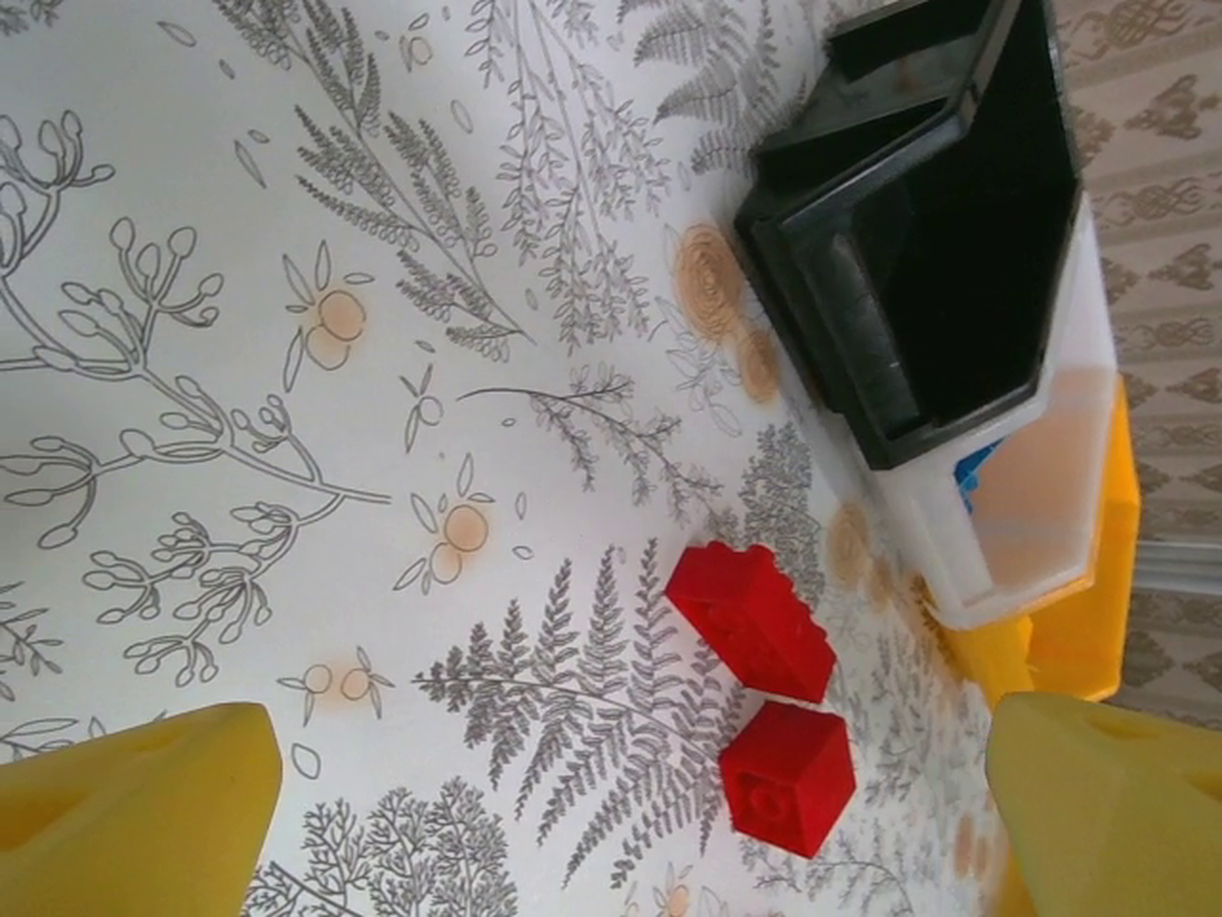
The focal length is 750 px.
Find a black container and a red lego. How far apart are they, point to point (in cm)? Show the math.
Black container: at (905, 220), depth ~ 38.2 cm
Red lego: at (787, 768), depth ~ 25.0 cm
Difference in the image plane ~ 24.6 cm
Depth difference = 38.2 - 25.0 = 13.2 cm
Straight-line distance = sqrt(difference in the image plane**2 + depth difference**2) = sqrt(24.6**2 + 13.2**2) = 27.9 cm
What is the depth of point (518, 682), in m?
0.195
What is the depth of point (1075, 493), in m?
0.370
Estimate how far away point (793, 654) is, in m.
0.249
